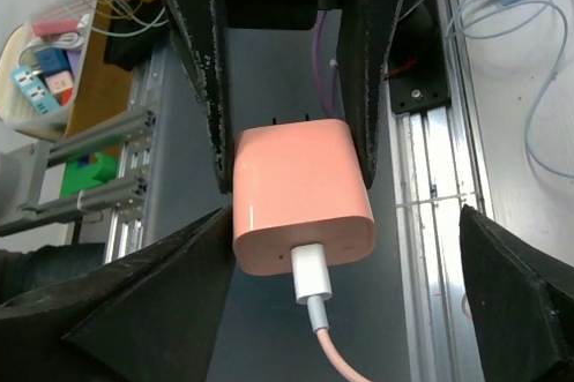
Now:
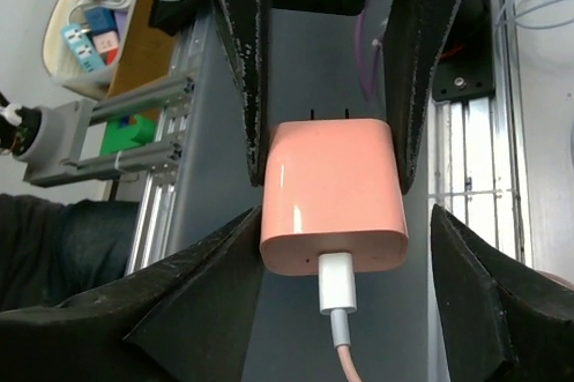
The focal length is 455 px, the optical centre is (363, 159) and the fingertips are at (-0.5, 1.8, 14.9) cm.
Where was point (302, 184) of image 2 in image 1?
[269, 181]
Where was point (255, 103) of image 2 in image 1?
[218, 111]
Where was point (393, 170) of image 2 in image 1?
[355, 163]
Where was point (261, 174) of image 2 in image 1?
[229, 179]
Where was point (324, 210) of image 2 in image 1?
[293, 204]
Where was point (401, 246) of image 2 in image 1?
[368, 232]
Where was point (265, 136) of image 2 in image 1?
[230, 143]
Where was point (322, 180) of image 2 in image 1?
[286, 179]
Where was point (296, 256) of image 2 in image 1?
[269, 253]
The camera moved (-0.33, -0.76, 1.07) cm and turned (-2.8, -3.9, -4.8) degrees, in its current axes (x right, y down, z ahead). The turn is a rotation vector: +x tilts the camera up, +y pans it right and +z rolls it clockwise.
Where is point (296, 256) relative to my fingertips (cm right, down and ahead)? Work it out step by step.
Same point in image 1: (269, 253)
Lens distortion: small
Without the rotation = (269, 253) rotated by (2.8, 3.9, 4.8) degrees = (295, 222)
Parallax in y = 222 - 256 = -34 px
Pixels from centre = 222 - 159 = 63 px
Depth = (focal length * move down - pixels from centre * move ahead) / parallax = (455 * (-0.76) - 63 * 1.07) / (-34) = (-345.8 - 67.41) / (-34) = -413.21 / (-34) = 12.2 cm
Right of the camera = (x - centre x) * depth / focal length = (296 - 363) * 12.2 / 455 = -1.8 cm
Down from the camera = (y - centre y) * depth / focal length = (256 - 159) * 12.2 / 455 = 2.6 cm
From the fingertips = (right, down, depth) - fingertips = (-1.8, 2.6, 12.2) - (-0.5, 1.8, 14.9) = (-1.3, 0.8, -2.7) cm
Would the fingertips close on that exact spot? maybe
